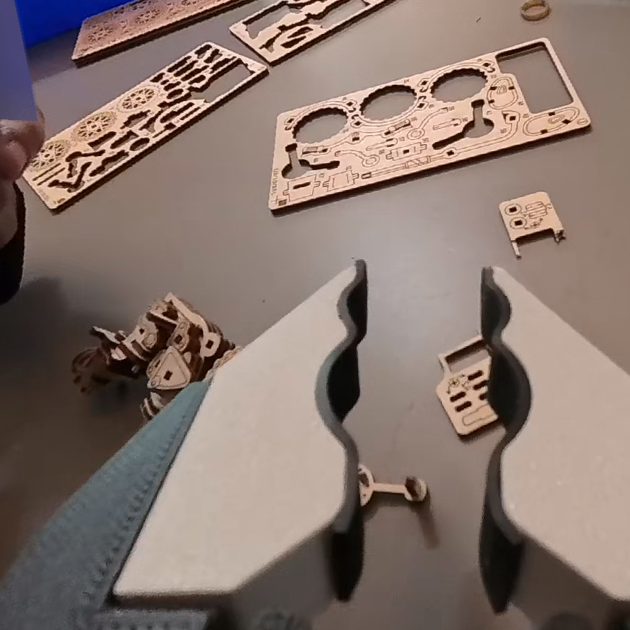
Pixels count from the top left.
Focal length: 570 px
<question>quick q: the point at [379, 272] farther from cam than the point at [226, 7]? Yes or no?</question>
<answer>no</answer>
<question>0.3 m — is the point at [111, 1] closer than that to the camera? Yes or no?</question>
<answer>no</answer>
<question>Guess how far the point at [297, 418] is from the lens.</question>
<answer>0.089 m</answer>
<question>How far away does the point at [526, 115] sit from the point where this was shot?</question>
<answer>0.273 m</answer>
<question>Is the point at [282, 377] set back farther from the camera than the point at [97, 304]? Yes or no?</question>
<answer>no</answer>
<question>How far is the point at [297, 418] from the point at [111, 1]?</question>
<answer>0.604 m</answer>
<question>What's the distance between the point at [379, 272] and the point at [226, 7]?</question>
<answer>0.364 m</answer>
